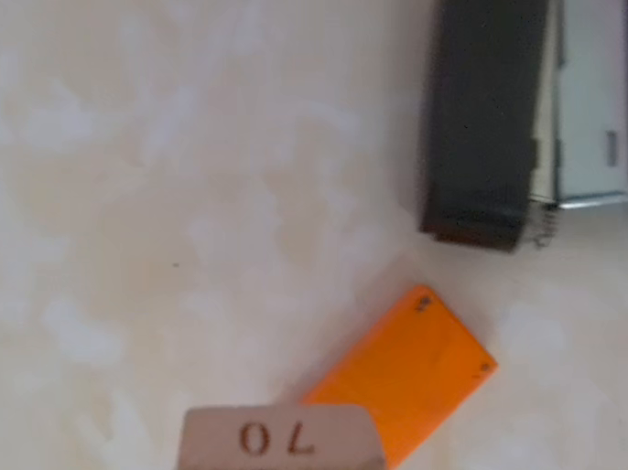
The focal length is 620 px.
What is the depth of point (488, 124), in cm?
14.5
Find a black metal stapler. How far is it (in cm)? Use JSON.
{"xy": [594, 48], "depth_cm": 14.5}
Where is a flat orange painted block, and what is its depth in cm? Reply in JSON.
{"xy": [421, 363], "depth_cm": 16.4}
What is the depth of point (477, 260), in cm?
17.4
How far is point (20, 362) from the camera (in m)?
0.186
